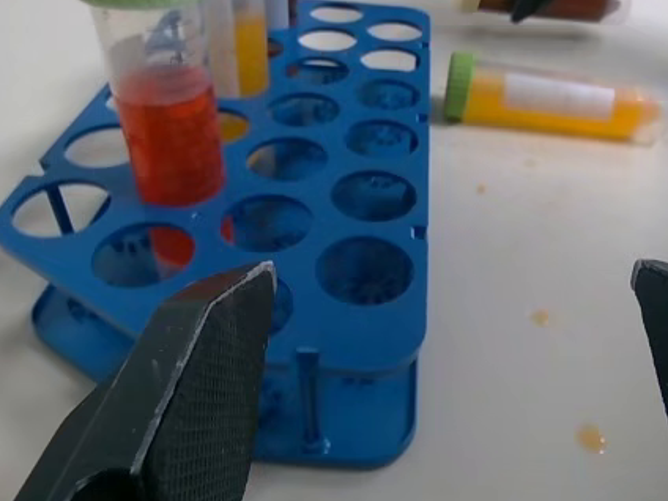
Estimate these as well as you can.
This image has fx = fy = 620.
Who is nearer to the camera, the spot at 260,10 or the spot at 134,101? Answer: The spot at 134,101
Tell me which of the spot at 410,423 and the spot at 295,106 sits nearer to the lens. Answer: The spot at 410,423
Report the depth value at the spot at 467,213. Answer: 10.5 inches
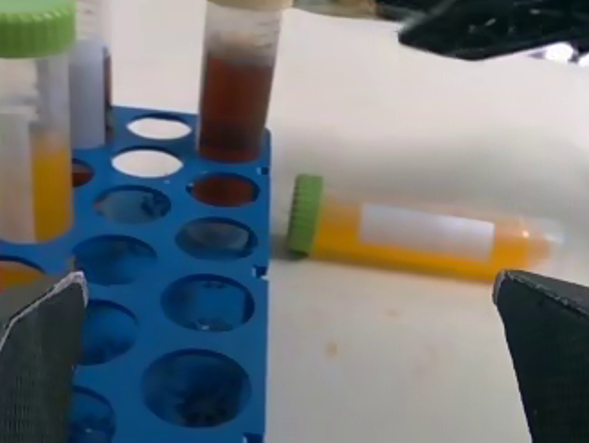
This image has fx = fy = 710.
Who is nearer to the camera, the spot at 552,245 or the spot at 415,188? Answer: The spot at 552,245
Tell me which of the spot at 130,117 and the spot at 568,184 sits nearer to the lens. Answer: The spot at 130,117
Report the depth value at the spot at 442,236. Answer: 12.1 inches
